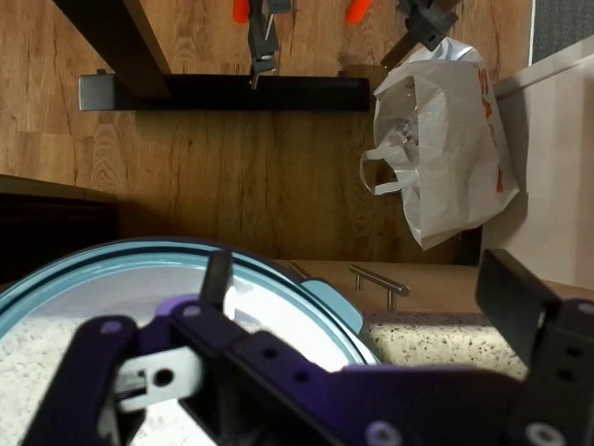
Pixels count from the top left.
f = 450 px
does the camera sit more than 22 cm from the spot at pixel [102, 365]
Nope.
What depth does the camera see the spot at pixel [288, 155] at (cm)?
114.3 cm from the camera.
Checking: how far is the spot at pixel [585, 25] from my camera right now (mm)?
1284 mm, roughly.
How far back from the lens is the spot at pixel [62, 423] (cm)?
Its depth is about 7.7 cm.
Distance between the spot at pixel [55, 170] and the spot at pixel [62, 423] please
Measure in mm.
Straight line: 1130 mm.
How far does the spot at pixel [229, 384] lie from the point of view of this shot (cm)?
About 9.3 cm from the camera.
